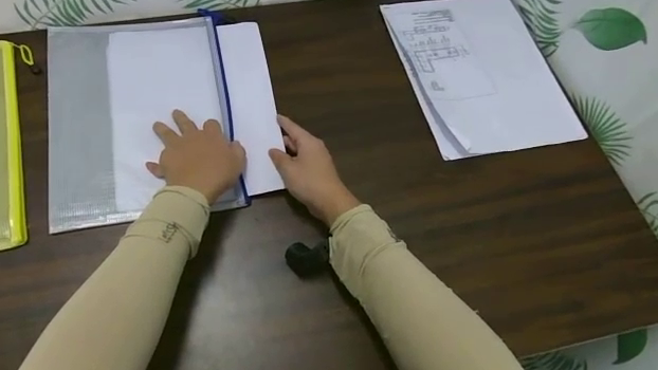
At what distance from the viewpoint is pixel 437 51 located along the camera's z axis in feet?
2.529

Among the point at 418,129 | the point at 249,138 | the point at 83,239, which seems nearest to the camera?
the point at 83,239

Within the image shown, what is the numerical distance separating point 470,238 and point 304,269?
0.669 feet

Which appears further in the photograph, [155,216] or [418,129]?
[418,129]

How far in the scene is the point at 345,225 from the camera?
0.526 meters

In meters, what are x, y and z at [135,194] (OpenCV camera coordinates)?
(-0.230, 0.012, 0.584)

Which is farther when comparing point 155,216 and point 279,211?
point 279,211

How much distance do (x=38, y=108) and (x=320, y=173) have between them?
0.383m

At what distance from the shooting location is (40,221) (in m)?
0.552

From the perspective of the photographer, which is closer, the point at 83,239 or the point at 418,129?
the point at 83,239

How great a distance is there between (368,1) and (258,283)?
52.1 centimetres

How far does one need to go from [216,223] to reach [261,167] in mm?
94

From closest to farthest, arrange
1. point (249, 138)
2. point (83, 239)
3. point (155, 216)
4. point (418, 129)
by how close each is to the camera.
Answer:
point (155, 216), point (83, 239), point (249, 138), point (418, 129)

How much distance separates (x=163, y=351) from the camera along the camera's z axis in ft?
1.752

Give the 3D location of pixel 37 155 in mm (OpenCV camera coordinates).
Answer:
(-356, -41, 587)

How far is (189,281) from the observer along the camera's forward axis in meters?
0.570

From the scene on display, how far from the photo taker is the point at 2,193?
0.553 metres

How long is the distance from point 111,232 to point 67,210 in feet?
0.196

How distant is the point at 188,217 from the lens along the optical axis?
1.521ft

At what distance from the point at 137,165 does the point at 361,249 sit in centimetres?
29.8

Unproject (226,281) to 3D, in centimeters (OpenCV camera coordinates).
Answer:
(-11.7, 12.3, 56.9)

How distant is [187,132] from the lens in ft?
1.944

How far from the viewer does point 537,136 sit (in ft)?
2.354
